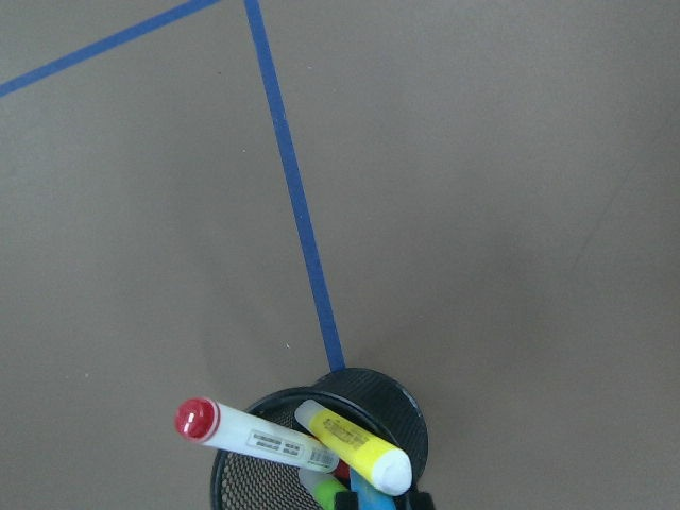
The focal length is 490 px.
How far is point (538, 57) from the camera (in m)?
0.292
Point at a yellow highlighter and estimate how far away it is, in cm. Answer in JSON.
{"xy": [376, 459], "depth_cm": 18.1}
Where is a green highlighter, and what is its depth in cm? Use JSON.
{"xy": [322, 486], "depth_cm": 22.9}
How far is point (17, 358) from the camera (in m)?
0.362
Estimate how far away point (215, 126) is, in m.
0.340
